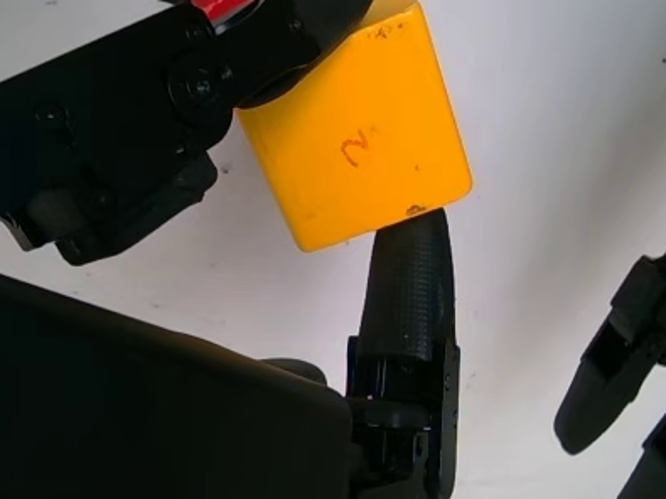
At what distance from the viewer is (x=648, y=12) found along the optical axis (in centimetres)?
29.2

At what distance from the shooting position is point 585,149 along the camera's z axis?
329 mm

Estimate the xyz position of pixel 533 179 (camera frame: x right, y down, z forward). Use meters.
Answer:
(0.099, -0.035, 0.332)

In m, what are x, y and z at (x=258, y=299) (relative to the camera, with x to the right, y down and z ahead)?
(-0.037, 0.025, 0.329)

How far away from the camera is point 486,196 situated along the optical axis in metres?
0.330

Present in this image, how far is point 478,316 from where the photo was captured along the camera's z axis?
1.256 ft

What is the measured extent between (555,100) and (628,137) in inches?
2.02

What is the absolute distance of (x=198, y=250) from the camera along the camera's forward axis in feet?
0.990

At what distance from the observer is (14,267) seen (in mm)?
280

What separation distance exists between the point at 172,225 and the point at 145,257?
0.067ft

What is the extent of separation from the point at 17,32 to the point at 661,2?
0.263 m

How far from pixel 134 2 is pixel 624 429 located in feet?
1.471

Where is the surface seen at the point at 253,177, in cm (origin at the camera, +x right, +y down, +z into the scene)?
(-3.5, -3.1, 28.7)

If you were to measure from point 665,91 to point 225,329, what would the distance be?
242 millimetres

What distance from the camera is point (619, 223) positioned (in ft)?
1.201

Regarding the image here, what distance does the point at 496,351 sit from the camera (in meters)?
0.407

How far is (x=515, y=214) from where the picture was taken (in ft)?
1.124

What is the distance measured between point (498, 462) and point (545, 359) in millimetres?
104
